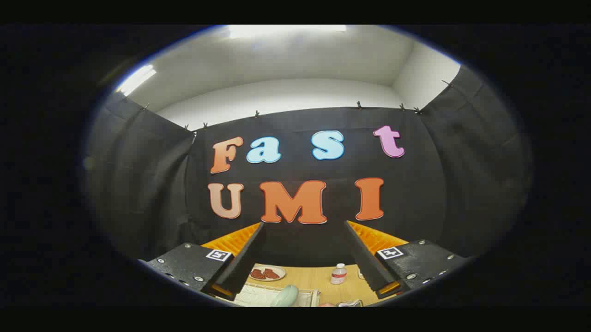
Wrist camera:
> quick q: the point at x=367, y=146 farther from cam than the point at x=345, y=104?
no
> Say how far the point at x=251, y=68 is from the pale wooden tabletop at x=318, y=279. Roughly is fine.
2244 mm
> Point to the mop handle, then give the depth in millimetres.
No mop handle in view, so I can't say.
